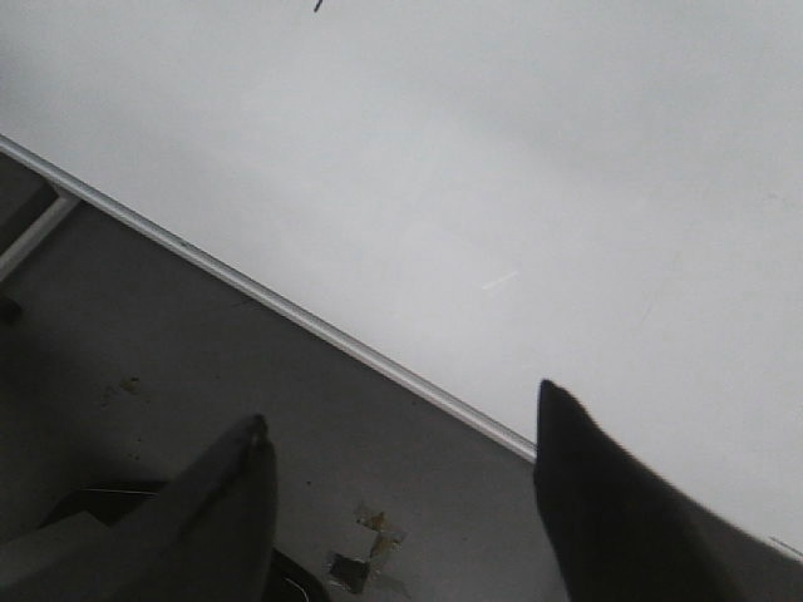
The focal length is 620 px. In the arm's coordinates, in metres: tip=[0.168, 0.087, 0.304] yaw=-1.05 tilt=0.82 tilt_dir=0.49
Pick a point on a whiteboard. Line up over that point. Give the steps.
Whiteboard: pixel (565, 149)
Spot straight below the gripper: (392, 584)
Gap right in the picture: about 0.101 m
Gap up in the picture: about 0.210 m
Picture right, in the arm's axes = (cos(yaw), sin(yaw)) = (cos(-1.05), sin(-1.05)) = (0.498, -0.867)
Picture up, in the arm's axes = (-sin(yaw), cos(yaw)) = (0.867, 0.498)
Move = gap right * picture right + gap up * picture up = 0.101 * (0.498, -0.867) + 0.210 * (0.867, 0.498) = (0.232, 0.017) m
Target = tip + move = (0.168, 0.087) + (0.232, 0.017) = (0.400, 0.104) m
Length of the move = sqrt(0.232^2 + 0.017^2) = 0.233 m
Lined up to begin with (within 0.02 m)? 0.233 >= 0.02, so no
